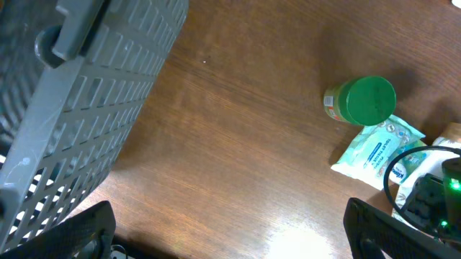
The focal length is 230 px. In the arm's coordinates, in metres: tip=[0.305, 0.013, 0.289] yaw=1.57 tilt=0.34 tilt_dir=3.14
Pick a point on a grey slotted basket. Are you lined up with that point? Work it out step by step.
Grey slotted basket: pixel (91, 92)
Spot straight below the gripper: (230, 130)
Gap right in the picture ≈ -0.109 m
Gap up in the picture ≈ 0.052 m
Picture right, in the arm's axes = (cos(yaw), sin(yaw)) = (cos(1.57), sin(1.57)) = (0.001, 1.000)
Picture up, in the arm's axes = (-sin(yaw), cos(yaw)) = (-1.000, 0.001)
Move = gap right × picture right + gap up × picture up = -0.109 × (0.001, 1.000) + 0.052 × (-1.000, 0.001) = (-0.052, -0.109) m
Goal = tip + move = (0.305, 0.013) + (-0.052, -0.109) = (0.253, -0.096) m
Length of the move = √((-0.052)² + (-0.109)²) = 0.121 m
Lined up (within 0.02 m)? 0.121 ≥ 0.02, so no
